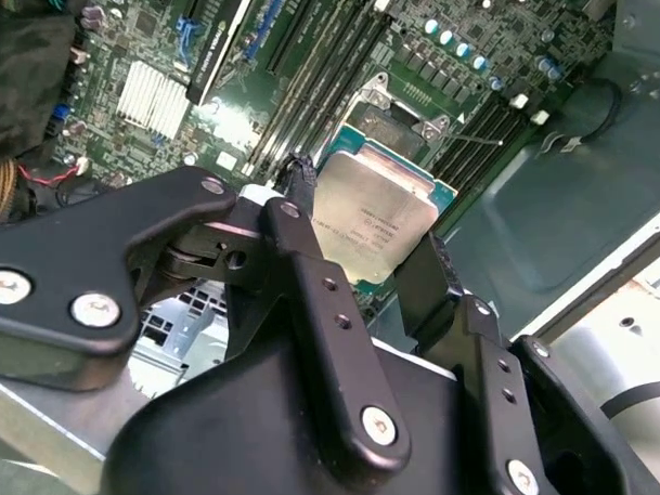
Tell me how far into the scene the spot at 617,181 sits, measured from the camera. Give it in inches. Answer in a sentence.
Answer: The camera sees the spot at 617,181 at a depth of 9.0 inches.
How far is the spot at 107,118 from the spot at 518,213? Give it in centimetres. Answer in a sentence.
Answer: The segment joining the spot at 107,118 and the spot at 518,213 has a length of 30.9 centimetres.
